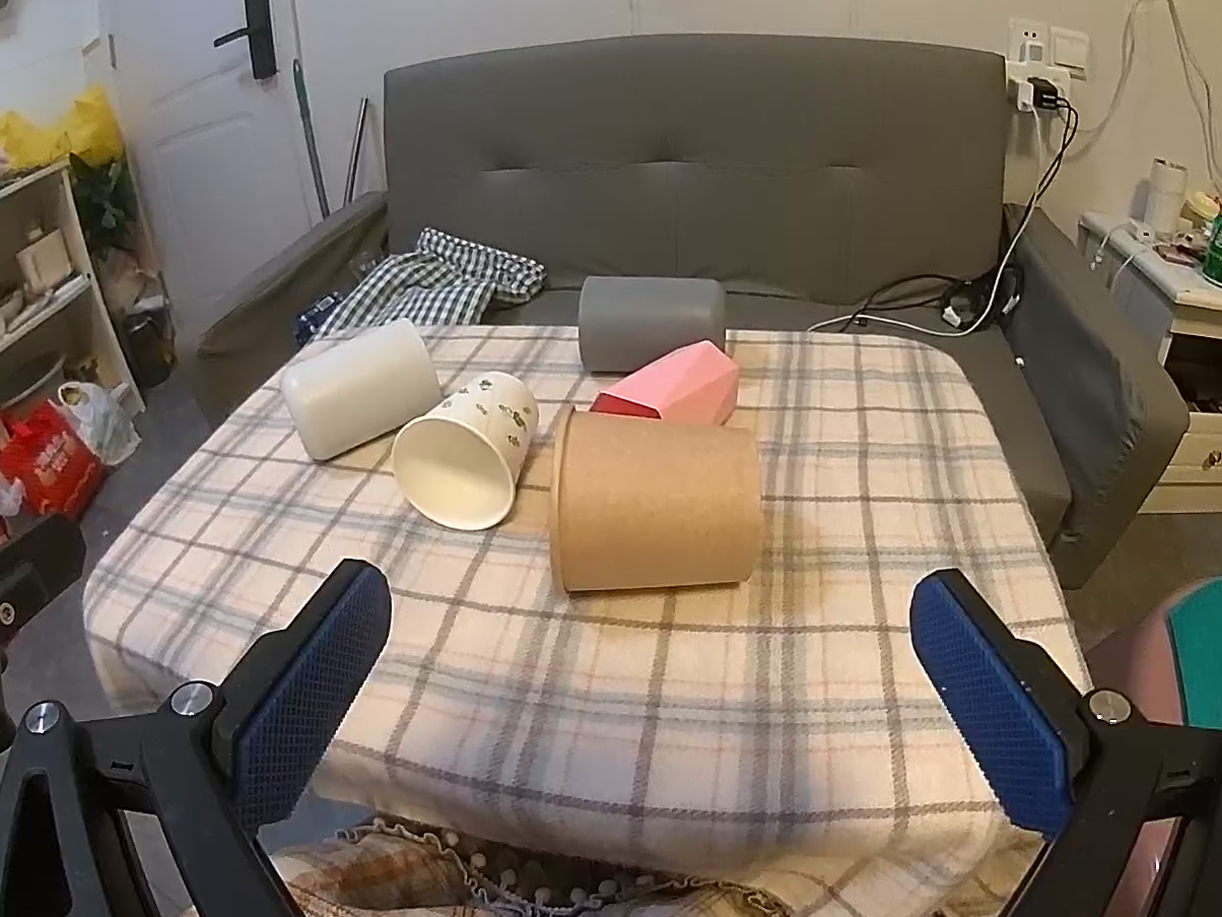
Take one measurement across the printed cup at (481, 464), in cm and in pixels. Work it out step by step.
Real size ~ 6.8 cm
Endpoints: (440, 404), (512, 510)
Size in the image = sqrt((512 - 440)**2 + (510 - 404)**2) = 128 px
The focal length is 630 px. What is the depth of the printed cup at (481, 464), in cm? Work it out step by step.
Depth = focal length * real size / size in the image = 630 * 6.8 / 128 = 33.5 cm
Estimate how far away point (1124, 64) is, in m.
0.817
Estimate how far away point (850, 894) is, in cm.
20.1
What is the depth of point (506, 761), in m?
0.214
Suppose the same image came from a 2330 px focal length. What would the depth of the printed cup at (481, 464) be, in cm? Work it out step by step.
Depth = focal length * real size / size in the image = 2330 * 6.8 / 128 = 123.8 cm
